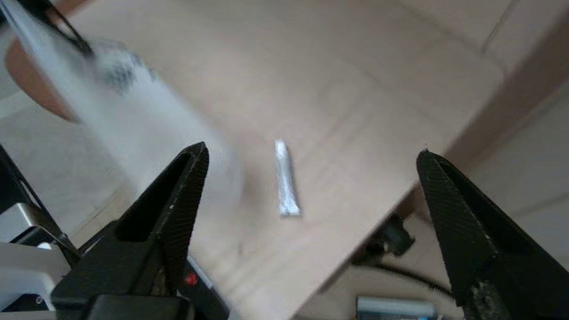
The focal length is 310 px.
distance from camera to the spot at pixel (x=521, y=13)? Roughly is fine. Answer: ~0.25 metres
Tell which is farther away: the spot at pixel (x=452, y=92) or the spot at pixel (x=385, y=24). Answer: The spot at pixel (x=385, y=24)
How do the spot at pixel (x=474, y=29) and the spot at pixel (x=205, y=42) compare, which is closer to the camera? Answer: The spot at pixel (x=474, y=29)
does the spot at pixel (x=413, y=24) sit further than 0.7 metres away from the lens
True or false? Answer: False
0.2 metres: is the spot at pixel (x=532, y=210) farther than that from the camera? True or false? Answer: True
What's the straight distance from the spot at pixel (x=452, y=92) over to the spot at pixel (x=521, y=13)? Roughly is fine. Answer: ~0.08 metres
